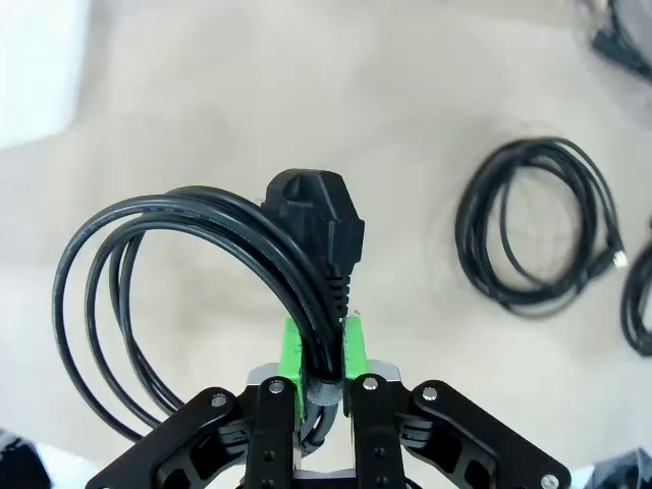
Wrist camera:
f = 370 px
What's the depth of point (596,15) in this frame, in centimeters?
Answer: ~22.8 centimeters
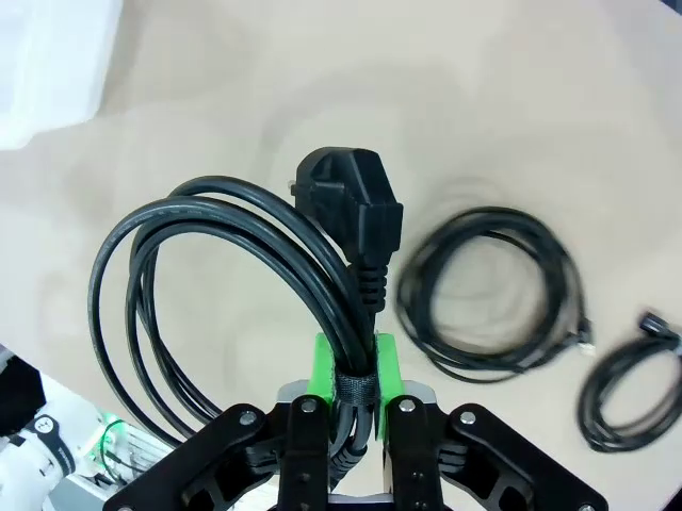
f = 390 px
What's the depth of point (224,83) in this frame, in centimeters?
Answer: ~27.4 centimeters
